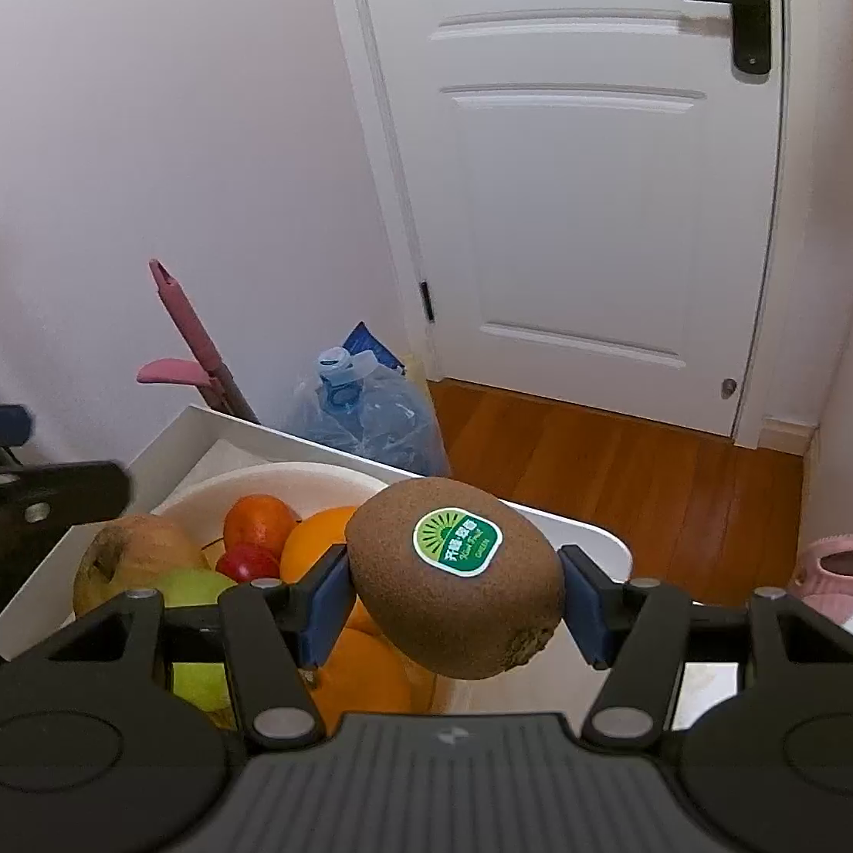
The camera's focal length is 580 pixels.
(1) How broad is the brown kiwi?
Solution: roughly 40 mm
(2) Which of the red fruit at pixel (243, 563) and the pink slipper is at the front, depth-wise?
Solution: the red fruit
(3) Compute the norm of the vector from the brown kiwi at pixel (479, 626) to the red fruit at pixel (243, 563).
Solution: roughly 166 mm
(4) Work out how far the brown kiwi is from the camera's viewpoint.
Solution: roughly 110 mm
